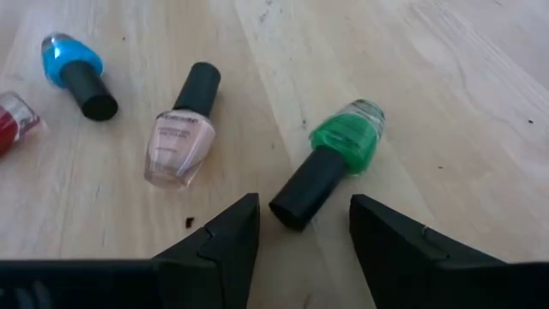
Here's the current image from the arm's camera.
Input: Does the pale pink nail polish bottle located at (184,132) sit farther than 40 millimeters from the gripper's aim axis? Format: JSON
Output: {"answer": true}
Input: To drag the pale pink nail polish bottle located at (184,132) across to the blue bottle located at (71,63), does it go up or down in the image? Format: JSON
Output: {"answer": "up"}
Input: For moving the green bottle located at (346,136) to the blue bottle located at (71,63), state the direction in the image: up or down. Format: JSON
Output: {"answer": "up"}
Input: With respect to the picture, does the red bottle located at (20,119) head down or up to reach the blue bottle located at (71,63)? Format: JSON
Output: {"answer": "up"}
Input: To bring the red bottle located at (20,119) into line with the stationary gripper, toward which side of the picture should it be moved? Format: JSON
Output: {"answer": "right"}
Input: Should the gripper move to the right or to the left in order to pull away from the green bottle located at (346,136)? Format: JSON
Output: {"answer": "left"}
Input: Does pushing the gripper 20 millimeters ahead make its fingertips overshoot the blue bottle located at (71,63)? Format: JSON
Output: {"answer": false}
